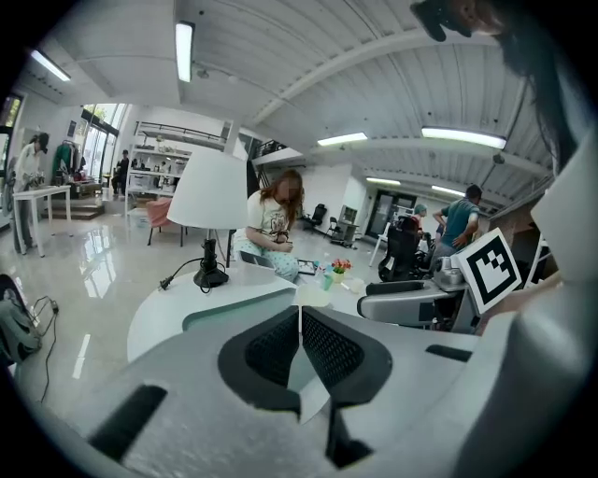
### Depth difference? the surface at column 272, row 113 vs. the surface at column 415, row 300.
around 2.44 meters

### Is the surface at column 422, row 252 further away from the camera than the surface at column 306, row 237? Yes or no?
no

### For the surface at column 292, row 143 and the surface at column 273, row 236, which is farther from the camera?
the surface at column 292, row 143

